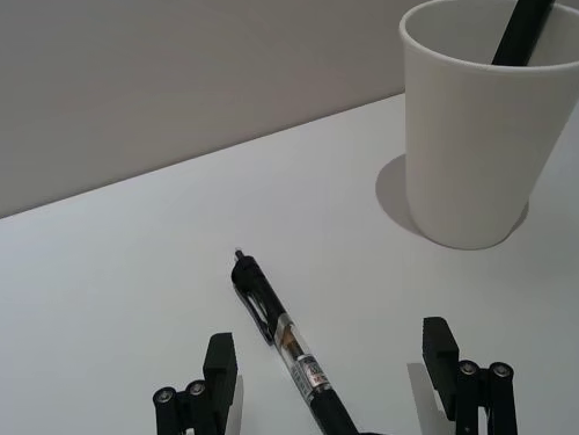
What distance separates the spot at <549, 328> from the camera? (Unit: metres) Use a full sentence.
=> The photo places the spot at <549, 328> at a depth of 0.211 m.
Can you tell how far the spot at <321, 225> is from the camera? (Unit: metres) Use a full sentence.
=> The camera sees the spot at <321, 225> at a depth of 0.271 m.
Q: distance between the spot at <321, 225> and the spot at <403, 95>? (Unit: metres) Use a full sentence.
=> The spot at <403, 95> lies at a distance from the spot at <321, 225> of about 0.175 m.
What is the distance between the camera and the spot at <403, 95>? (Unit: metres) Use a full sentence.
=> The spot at <403, 95> is at a depth of 0.382 m.
what depth is the spot at <558, 53> at
(Unit: metres) Use a full sentence.
=> The photo places the spot at <558, 53> at a depth of 0.211 m.
